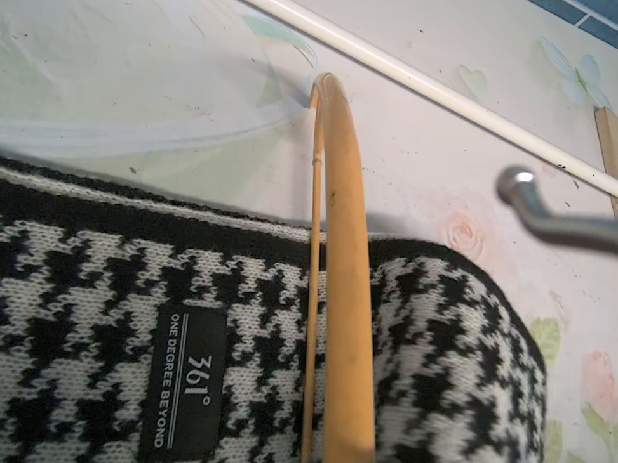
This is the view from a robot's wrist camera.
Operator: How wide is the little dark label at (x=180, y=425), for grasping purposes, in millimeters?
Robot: In reality, the little dark label at (x=180, y=425) is 27 mm wide.
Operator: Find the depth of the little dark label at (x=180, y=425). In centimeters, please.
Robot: The little dark label at (x=180, y=425) sits 16 cm from the camera.
